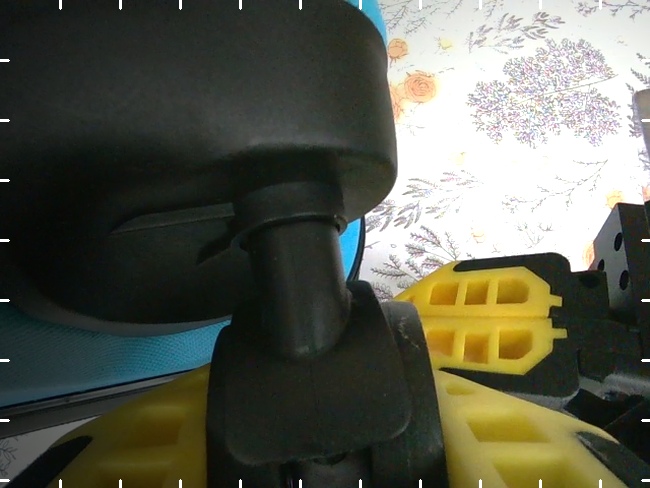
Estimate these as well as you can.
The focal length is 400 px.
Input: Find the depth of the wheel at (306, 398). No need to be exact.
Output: About 7cm
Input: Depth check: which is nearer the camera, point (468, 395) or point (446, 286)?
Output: Point (468, 395)
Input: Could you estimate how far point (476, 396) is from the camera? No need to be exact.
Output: About 7cm
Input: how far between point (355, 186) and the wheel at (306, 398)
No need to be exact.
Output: About 4cm
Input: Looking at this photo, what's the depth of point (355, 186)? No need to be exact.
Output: About 8cm
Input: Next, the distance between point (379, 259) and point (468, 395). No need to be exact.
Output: About 21cm
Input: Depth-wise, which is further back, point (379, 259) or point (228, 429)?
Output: Point (379, 259)
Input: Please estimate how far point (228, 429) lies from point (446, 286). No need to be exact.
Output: About 11cm
